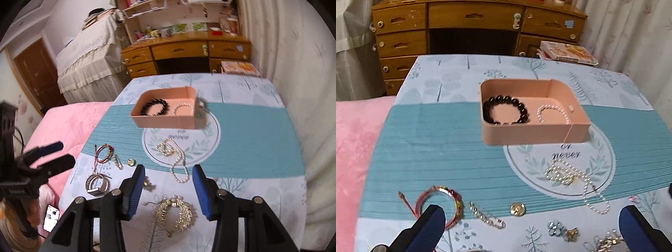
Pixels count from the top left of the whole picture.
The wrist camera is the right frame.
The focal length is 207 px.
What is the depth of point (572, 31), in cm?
99.8
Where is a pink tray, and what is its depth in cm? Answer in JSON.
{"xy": [531, 132], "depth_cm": 32.3}
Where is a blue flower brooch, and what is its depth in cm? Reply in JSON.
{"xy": [557, 228], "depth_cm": 26.0}
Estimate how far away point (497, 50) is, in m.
1.228
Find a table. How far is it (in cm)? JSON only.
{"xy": [450, 152], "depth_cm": 30.4}
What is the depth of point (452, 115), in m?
0.354
